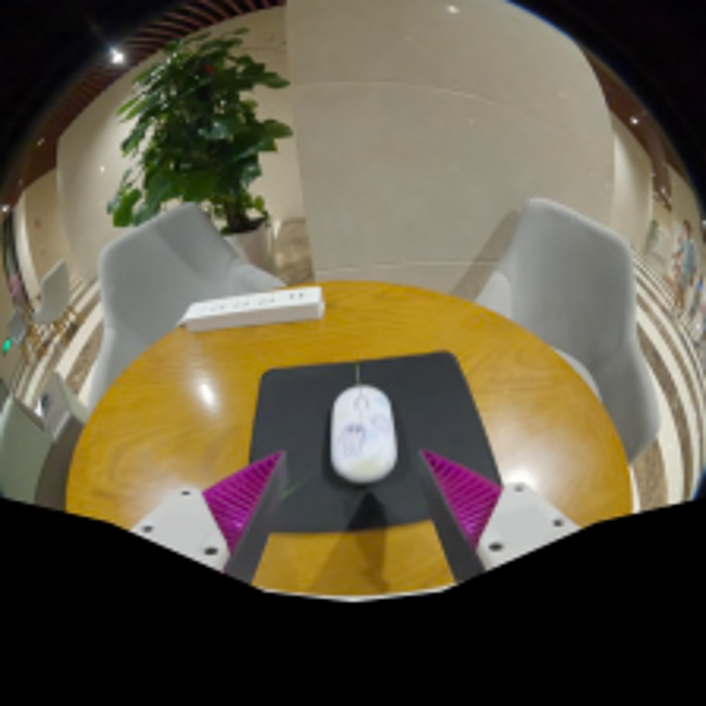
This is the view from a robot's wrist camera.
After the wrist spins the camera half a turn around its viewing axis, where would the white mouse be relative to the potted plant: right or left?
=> left
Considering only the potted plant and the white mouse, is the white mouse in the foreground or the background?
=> the foreground
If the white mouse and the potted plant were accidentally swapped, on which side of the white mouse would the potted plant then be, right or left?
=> right
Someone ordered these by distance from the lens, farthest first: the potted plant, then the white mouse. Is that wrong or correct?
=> correct
